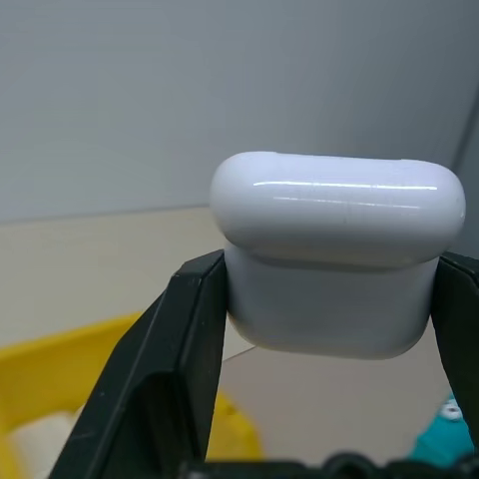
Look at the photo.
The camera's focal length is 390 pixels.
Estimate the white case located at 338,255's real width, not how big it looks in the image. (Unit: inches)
about 1.9 in
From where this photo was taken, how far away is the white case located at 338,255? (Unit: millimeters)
about 79 mm
